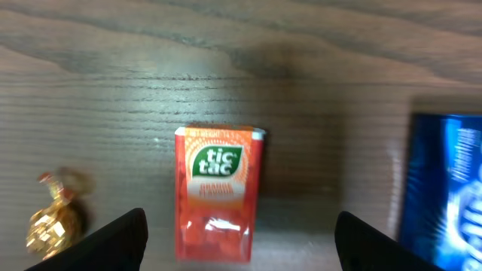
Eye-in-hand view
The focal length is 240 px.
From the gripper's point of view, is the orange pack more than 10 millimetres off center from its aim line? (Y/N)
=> Y.
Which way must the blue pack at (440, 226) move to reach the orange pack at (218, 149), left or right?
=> left
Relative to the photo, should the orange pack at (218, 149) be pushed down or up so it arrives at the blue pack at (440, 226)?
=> down
